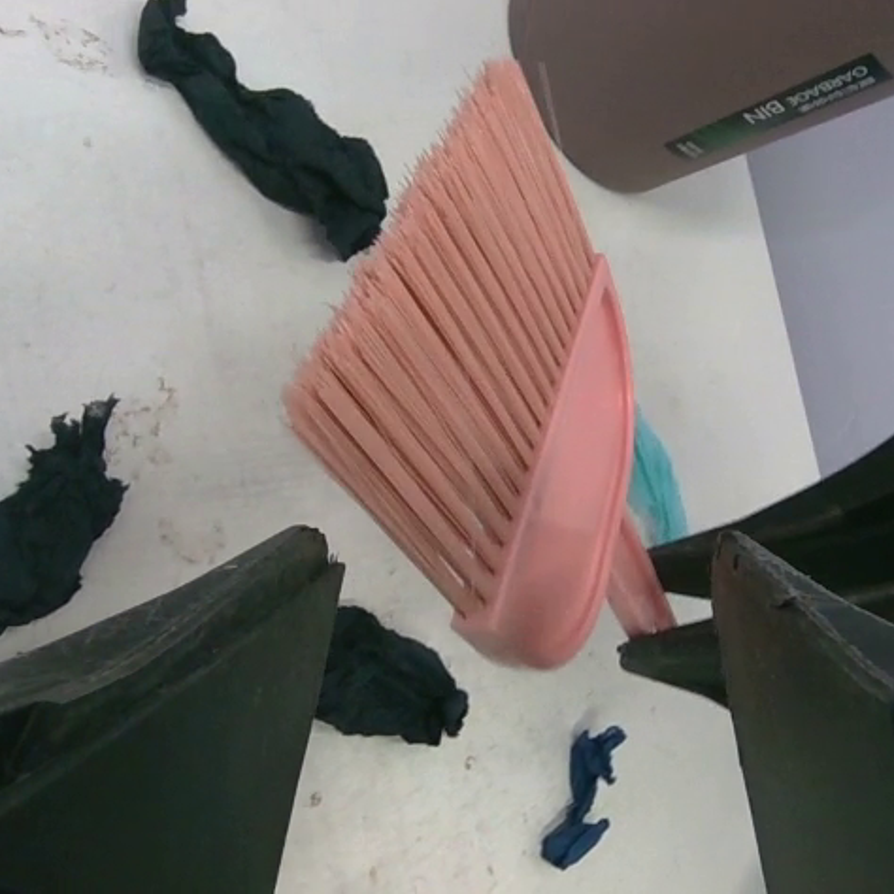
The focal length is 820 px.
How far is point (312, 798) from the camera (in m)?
0.32
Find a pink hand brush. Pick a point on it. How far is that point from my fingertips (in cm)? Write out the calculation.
Where the fingertips would meet: at (518, 544), depth ≈ 14.9 cm
Pink hand brush: at (459, 398), depth ≈ 17.7 cm
Forward = object depth - fingertip depth = 17.7 - 14.9 = 2.8 cm
Right of the fingertips ≈ -1.4 cm
Down from the fingertips ≈ -2.8 cm
Straight-line distance = sqrt(forward^2 + right^2 + down^2) = sqrt(2.8^2 + (-1.4)^2 + (-2.8)^2) = 4.2 cm
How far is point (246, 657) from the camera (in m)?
0.11
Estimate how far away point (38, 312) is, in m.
0.28
